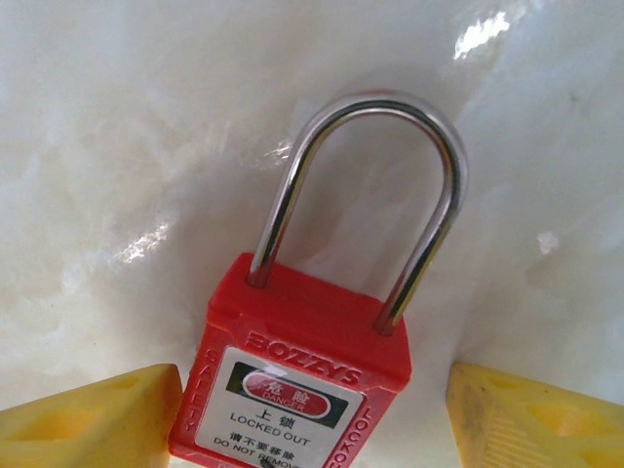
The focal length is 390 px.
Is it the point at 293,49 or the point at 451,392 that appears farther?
the point at 451,392

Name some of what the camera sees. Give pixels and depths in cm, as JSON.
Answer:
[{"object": "steel-shackled red plastic padlock", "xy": [302, 375], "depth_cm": 7.2}]

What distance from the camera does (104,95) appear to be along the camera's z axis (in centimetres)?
7.4

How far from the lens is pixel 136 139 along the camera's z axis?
77 millimetres

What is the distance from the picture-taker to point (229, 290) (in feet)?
0.241

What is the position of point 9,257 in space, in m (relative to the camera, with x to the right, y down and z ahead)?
(-0.074, 0.005, 0.092)

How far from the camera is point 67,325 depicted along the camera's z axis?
0.099 m

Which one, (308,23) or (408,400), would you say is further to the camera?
(408,400)

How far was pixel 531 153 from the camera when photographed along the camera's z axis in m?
0.069

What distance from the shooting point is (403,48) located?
0.065 m

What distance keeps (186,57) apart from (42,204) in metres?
0.048

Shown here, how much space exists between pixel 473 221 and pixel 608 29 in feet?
0.121

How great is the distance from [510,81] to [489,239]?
0.030m

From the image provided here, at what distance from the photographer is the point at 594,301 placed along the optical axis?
0.262ft

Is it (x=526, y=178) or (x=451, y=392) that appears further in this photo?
(x=451, y=392)

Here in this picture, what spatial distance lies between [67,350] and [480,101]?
116 millimetres

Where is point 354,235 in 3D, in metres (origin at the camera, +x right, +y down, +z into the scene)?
(0.009, -0.001, 0.080)

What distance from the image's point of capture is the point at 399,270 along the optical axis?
8.2cm
